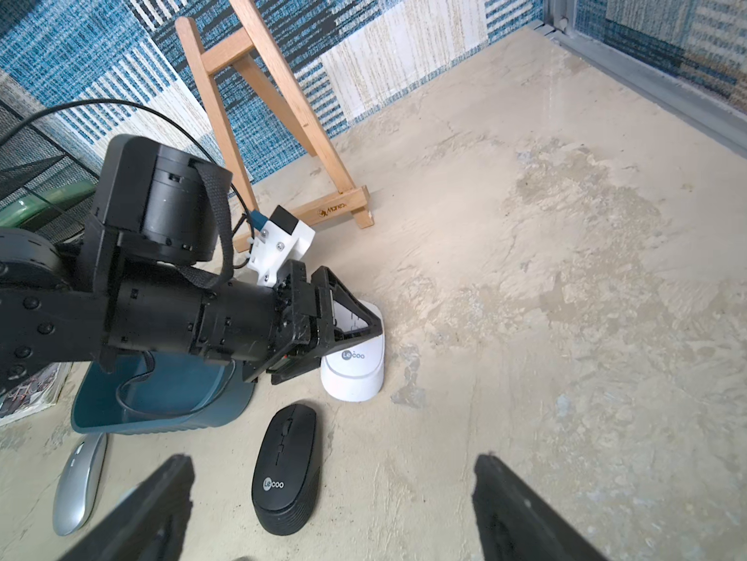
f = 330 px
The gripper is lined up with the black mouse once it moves forty-two millimetres to the left and one hundred seventy-three millimetres down.
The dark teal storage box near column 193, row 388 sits four hundred twenty-one millimetres from the camera.
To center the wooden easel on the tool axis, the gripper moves sixteen millimetres to the right and three millimetres up.
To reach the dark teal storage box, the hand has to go left.
